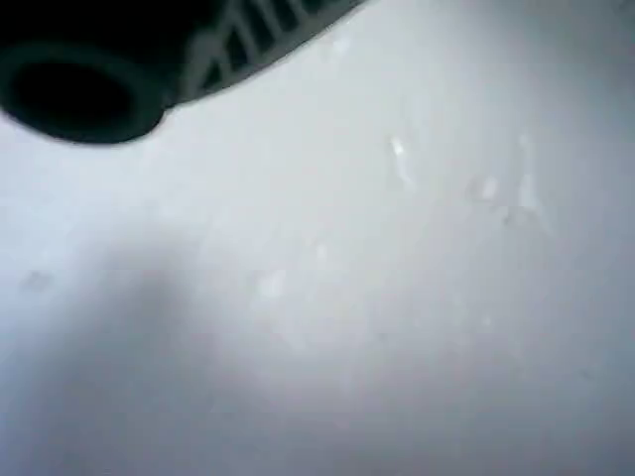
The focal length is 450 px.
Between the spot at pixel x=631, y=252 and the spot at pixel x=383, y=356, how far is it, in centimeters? ~4.1 cm
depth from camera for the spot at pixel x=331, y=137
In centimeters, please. ~6.5 cm
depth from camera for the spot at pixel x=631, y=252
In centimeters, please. ~6.7 cm
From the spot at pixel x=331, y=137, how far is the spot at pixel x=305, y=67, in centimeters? ~1.1 cm
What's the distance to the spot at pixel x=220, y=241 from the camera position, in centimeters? ~6.0 cm
